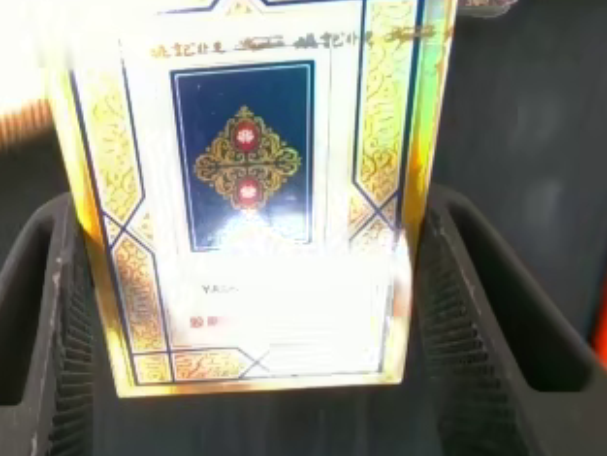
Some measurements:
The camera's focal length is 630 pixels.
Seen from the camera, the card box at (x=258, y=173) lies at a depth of 3.8 in.
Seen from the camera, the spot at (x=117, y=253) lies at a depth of 4.0 in.
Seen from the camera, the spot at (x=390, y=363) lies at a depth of 4.8 in.
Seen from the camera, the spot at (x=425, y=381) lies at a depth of 11.5 in.
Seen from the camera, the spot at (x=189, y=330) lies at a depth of 4.4 in.
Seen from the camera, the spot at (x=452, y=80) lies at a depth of 10.7 in.
